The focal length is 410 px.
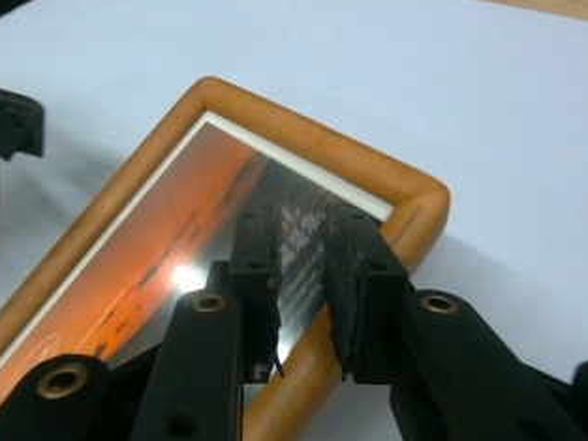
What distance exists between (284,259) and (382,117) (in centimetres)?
14.9

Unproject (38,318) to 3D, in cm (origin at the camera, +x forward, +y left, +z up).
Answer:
(15.3, 10.2, -3.9)

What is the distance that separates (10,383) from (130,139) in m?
0.159

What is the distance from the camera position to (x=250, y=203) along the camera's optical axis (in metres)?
0.147

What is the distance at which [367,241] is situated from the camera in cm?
8.6

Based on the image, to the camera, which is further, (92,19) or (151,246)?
(92,19)

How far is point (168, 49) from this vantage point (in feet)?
1.035

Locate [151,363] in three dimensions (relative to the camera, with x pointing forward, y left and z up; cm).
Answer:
(6.7, 2.4, -2.4)

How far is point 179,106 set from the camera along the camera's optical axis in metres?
0.175

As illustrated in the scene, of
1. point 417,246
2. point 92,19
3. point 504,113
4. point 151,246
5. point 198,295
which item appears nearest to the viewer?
point 198,295

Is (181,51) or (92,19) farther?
(92,19)

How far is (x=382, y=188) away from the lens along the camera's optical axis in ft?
0.445

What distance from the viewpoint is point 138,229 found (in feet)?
0.520

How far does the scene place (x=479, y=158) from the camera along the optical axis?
0.216 metres

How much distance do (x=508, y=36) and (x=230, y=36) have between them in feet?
0.635

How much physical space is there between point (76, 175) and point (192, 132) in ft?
0.375

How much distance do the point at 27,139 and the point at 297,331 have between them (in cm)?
13.9

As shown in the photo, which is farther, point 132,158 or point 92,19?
point 92,19

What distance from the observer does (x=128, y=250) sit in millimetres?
156

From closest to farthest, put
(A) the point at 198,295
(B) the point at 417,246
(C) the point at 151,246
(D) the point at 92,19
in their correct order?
(A) the point at 198,295
(B) the point at 417,246
(C) the point at 151,246
(D) the point at 92,19

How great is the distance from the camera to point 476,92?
0.246m

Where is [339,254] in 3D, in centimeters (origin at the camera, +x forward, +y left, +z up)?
(9.3, -1.0, -0.8)

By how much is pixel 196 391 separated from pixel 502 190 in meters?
0.191
